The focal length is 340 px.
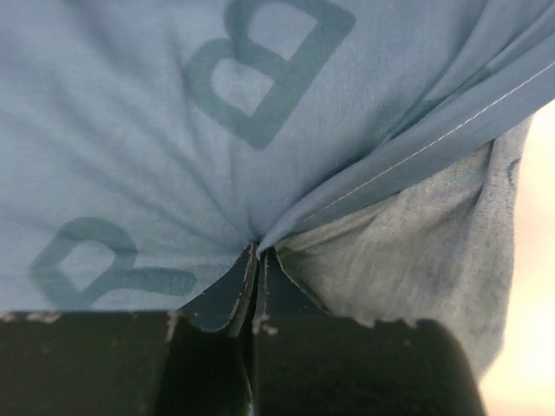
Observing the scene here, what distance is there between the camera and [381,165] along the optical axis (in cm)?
13.5

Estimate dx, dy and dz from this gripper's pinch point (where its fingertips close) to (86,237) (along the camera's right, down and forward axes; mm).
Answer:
(-81, -5, 3)

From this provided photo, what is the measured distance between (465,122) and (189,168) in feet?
0.370

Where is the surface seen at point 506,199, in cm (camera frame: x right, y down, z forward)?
(9.7, -0.4, 14.1)

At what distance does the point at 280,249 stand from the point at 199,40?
93 mm

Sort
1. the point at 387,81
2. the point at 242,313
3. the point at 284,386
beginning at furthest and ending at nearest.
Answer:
the point at 387,81, the point at 242,313, the point at 284,386

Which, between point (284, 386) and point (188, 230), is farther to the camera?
point (188, 230)

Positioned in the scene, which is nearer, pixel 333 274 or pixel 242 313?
pixel 242 313

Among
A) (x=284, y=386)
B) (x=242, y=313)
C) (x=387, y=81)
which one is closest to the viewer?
(x=284, y=386)

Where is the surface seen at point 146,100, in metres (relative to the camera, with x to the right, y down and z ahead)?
(-0.054, -0.046, 0.143)

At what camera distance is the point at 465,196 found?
0.144 metres

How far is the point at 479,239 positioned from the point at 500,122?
0.158 ft

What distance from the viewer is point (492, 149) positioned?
0.481 ft

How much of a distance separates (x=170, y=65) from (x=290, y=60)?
0.165 feet

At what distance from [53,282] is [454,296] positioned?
176 mm

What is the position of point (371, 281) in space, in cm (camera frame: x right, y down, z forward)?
(4.0, 3.0, 14.1)

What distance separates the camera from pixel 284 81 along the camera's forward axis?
0.453ft

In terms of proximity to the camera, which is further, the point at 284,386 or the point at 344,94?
the point at 344,94

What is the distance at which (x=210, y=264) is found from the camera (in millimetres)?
151

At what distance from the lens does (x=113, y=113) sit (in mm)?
144

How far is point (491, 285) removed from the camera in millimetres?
143

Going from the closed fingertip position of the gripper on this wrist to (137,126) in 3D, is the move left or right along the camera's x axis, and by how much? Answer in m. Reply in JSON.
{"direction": "left", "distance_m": 0.053}

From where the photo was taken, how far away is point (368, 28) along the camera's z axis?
0.137 metres

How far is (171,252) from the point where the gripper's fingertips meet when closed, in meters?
0.042

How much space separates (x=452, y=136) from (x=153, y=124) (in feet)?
0.399

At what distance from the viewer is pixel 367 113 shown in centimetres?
13.5
